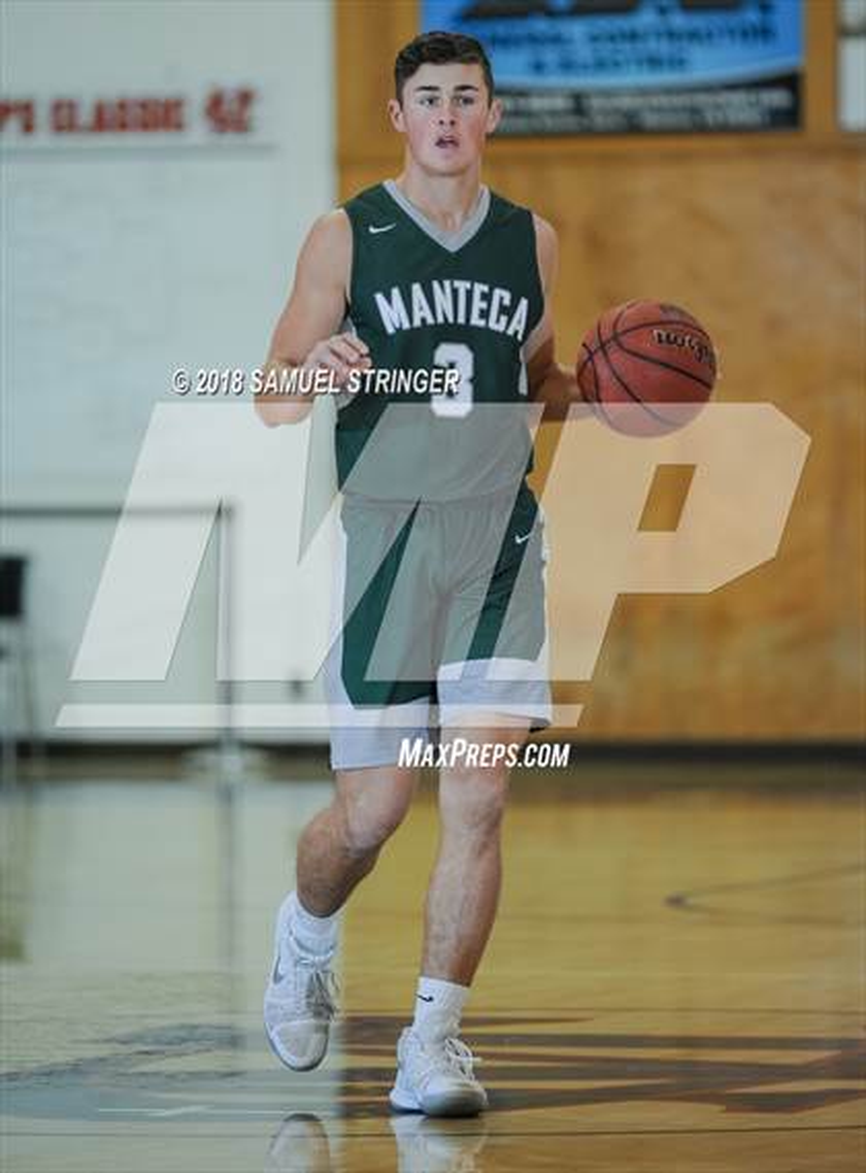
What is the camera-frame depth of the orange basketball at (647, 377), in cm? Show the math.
Edges: (576, 368), (717, 368)
Real size parallel to the image plane ≈ 27.1 cm
Apparent size = 717 − 576 = 141 px
Focal length ≈ 4340 px
Depth = focal length × real size ÷ apparent size = 4340 × 27.1 ÷ 141 = 834.1 cm
